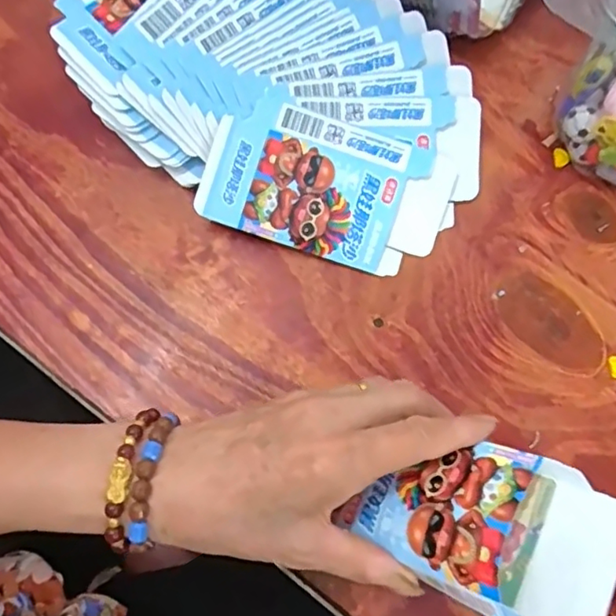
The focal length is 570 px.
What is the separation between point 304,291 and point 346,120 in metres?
0.110

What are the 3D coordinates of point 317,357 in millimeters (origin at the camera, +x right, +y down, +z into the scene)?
(5, 30, 347)

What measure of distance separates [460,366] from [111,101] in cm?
27.0

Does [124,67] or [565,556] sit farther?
[124,67]

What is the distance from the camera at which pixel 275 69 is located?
0.356 m

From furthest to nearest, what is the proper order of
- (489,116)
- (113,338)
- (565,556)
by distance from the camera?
1. (489,116)
2. (113,338)
3. (565,556)

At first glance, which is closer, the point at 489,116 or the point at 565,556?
the point at 565,556

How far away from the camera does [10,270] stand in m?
0.364

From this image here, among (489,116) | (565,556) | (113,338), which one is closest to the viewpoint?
(565,556)

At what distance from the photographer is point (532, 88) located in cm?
39.9

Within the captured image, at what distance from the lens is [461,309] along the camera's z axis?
355 mm

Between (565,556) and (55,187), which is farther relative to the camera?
(55,187)

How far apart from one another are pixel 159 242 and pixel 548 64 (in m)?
0.297

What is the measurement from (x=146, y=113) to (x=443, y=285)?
215 millimetres

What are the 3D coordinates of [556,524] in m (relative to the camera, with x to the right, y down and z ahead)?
(0.105, 0.092, 0.243)

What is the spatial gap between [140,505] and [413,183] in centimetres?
24.3

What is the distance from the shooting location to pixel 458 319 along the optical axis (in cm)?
35.4

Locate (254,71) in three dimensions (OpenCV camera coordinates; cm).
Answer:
(-3.4, -14.7, 35.6)

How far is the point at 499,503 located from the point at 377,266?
0.167 metres

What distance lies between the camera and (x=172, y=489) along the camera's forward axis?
24.4 centimetres

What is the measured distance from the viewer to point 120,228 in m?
0.372

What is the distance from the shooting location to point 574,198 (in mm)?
375

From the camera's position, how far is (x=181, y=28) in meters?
0.354
